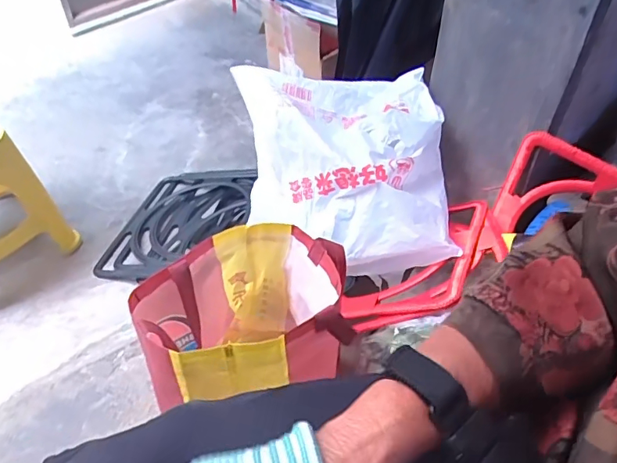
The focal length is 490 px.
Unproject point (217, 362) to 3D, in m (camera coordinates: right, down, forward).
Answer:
(-0.100, 0.145, 0.555)

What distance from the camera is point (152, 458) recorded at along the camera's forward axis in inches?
13.82

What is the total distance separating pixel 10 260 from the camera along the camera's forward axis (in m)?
1.001

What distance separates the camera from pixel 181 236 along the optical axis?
1.059 m

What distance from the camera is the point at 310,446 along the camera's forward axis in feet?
0.807

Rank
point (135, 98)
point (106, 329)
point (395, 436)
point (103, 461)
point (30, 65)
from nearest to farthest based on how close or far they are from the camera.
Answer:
1. point (395, 436)
2. point (103, 461)
3. point (106, 329)
4. point (135, 98)
5. point (30, 65)

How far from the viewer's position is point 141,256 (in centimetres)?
100.8

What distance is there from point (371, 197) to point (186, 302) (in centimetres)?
30.6

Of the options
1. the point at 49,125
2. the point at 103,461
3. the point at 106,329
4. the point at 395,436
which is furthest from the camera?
the point at 49,125

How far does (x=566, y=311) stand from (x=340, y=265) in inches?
14.25

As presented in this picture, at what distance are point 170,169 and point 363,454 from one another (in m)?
1.065

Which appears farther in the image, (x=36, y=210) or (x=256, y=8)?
(x=256, y=8)

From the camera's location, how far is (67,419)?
0.783 metres

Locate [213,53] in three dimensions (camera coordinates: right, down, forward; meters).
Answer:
(-0.302, -0.566, 1.595)

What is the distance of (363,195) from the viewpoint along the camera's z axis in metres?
0.756

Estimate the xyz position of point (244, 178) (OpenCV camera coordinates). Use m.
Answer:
(-0.144, -0.119, 1.128)

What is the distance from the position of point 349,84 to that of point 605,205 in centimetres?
63.4

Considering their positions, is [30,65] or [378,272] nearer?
[378,272]

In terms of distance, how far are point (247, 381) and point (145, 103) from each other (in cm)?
109.0

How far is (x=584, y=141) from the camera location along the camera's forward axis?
0.813m

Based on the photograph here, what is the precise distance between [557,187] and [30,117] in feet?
3.995

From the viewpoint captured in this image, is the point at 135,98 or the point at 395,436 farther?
the point at 135,98

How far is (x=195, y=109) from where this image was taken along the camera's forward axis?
1.417 meters
